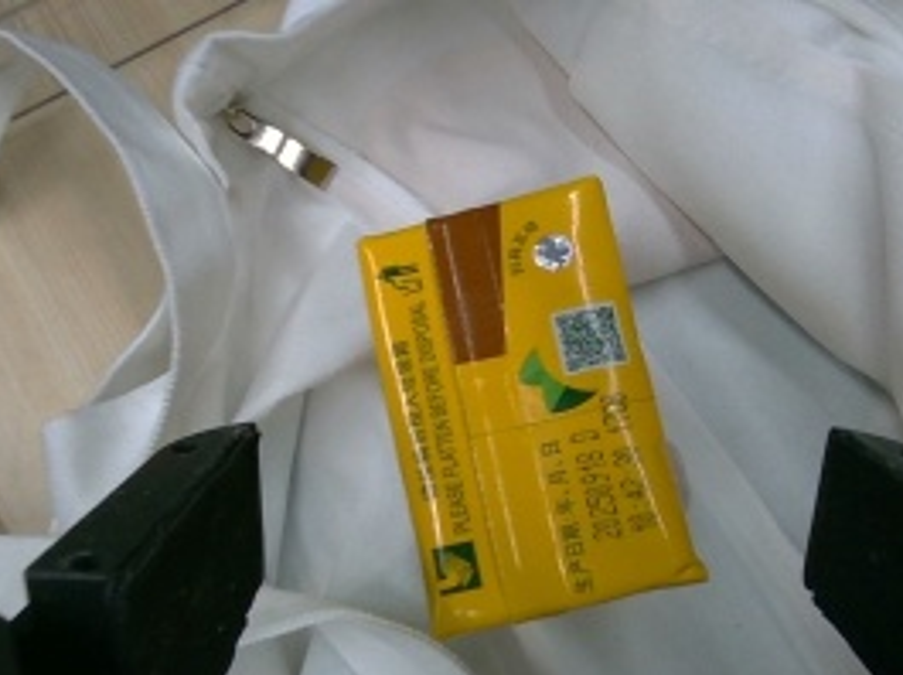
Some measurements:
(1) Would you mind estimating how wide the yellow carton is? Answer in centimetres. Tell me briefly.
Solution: Somewhere near 3.8 cm.
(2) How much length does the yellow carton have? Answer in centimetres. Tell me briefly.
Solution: Best guess, 6.2 cm.
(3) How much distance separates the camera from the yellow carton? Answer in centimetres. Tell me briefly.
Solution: Roughly 11.0 cm.
